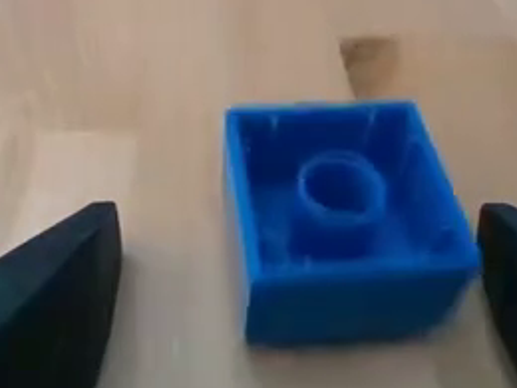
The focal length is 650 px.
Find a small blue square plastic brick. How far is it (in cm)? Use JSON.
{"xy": [346, 219], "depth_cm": 9.3}
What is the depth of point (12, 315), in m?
0.070
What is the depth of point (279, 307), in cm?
9.2
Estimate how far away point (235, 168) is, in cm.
9.9
